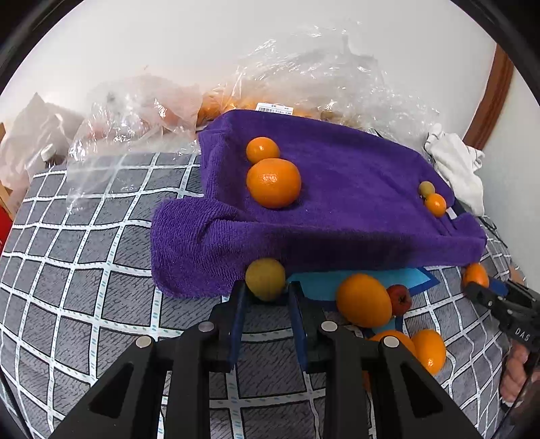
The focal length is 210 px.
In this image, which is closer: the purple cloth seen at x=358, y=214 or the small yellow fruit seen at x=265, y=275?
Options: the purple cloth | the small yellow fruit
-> the small yellow fruit
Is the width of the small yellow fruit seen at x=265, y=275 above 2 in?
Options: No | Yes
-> No
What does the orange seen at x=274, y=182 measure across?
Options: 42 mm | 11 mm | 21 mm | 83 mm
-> 42 mm
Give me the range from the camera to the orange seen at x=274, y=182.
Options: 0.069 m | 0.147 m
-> 0.147 m
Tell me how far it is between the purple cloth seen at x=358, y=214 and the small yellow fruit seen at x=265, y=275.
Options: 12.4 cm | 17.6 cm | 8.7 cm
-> 12.4 cm
